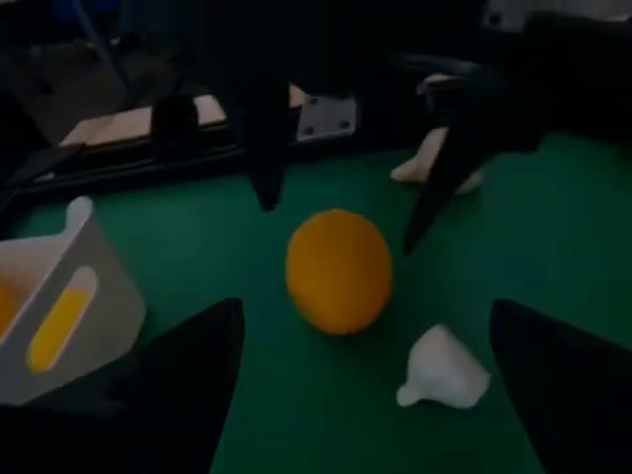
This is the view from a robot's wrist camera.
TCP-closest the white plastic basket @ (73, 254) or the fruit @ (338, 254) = The fruit
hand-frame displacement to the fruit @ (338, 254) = 0.8 cm left / 2.0 cm down / 10.0 cm forward
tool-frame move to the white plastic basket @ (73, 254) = 14.0 cm left / 2.2 cm down / 10.3 cm forward
